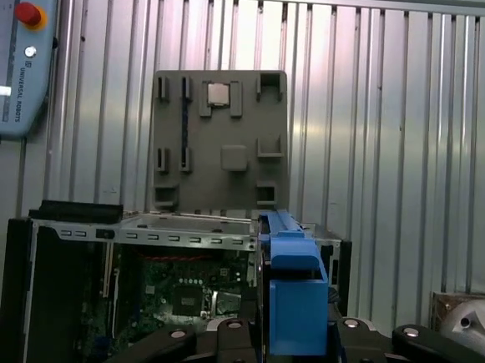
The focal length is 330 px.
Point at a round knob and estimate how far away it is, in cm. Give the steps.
Pixel: (27, 12)
Endpoints: (22, 23), (33, 5)
Size in pixels = sqrt((33 - 22)^2 + (23 - 5)^2) = 21 px
True size ≈ 3.0 cm
Distance from the camera = focal length * true size / size in pixels = 330 * 3.0 / 21 = 47.1 cm
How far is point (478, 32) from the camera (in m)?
0.544
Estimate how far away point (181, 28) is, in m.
0.530
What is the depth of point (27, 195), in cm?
51.4
